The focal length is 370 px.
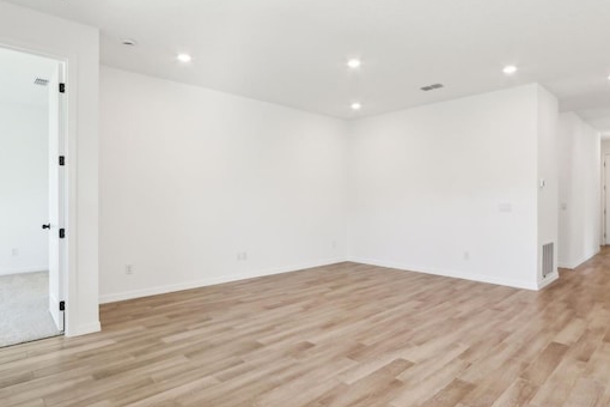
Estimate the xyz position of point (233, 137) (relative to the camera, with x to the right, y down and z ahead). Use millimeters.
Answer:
(-1105, -1041, 5803)

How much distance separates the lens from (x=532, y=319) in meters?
3.83

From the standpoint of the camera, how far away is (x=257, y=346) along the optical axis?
323 centimetres

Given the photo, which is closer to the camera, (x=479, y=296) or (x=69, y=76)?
(x=69, y=76)

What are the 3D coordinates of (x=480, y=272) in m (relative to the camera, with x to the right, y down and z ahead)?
(2.72, 1.06, 5.58)

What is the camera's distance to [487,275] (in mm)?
5501

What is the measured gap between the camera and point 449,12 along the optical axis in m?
3.10

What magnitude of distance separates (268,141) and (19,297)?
13.2 feet

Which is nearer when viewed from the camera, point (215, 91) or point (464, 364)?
point (464, 364)

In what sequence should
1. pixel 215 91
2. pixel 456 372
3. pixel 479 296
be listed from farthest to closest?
1. pixel 215 91
2. pixel 479 296
3. pixel 456 372

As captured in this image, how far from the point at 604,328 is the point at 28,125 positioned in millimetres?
8928

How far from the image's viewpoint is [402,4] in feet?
9.81

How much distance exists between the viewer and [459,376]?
2630 millimetres

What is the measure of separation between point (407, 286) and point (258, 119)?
11.6 feet

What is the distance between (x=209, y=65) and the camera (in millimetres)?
4495

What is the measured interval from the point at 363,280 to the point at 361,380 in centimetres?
318

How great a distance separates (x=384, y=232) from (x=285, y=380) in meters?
4.68

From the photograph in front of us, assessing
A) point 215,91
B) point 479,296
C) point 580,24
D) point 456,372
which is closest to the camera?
point 456,372

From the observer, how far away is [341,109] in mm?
6686

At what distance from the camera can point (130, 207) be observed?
15.7 ft

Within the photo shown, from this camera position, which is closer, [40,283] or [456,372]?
[456,372]

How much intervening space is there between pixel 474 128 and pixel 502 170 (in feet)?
2.62

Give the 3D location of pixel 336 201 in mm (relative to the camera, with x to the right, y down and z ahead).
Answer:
(654, -37, 7418)
